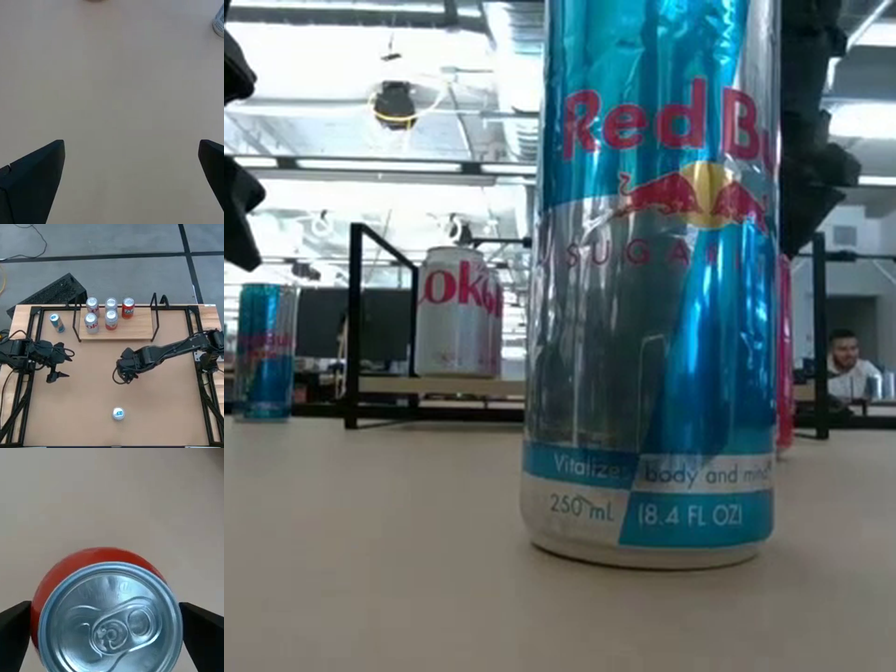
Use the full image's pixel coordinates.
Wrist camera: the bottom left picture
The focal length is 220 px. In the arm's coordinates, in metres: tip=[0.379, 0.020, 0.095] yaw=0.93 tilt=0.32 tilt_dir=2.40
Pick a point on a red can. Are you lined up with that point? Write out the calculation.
Red can: at (103, 631)
Spot straight below the gripper: (107, 610)
Gap right in the image ≈ -0.005 m
Gap up in the image ≈ -0.004 m
Image right, in the arm's axes = (cos(yaw), sin(yaw)) = (cos(0.93), sin(0.93)) = (0.598, 0.802)
Image up, in the arm's axes = (-sin(yaw), cos(yaw)) = (-0.802, 0.598)
Move = gap right * image right + gap up * image up = -0.005 * (0.598, 0.802) + (-0.004) * (-0.802, 0.598) = (0.000, -0.006) m
Goal = tip + move = (0.379, 0.020) + (0.000, -0.006) = (0.379, 0.014) m
Distance to move = sqrt(0.000^2 + (-0.006)^2) = 0.006 m
Lined up (within 0.02 m)? 0.006 < 0.02, so yes
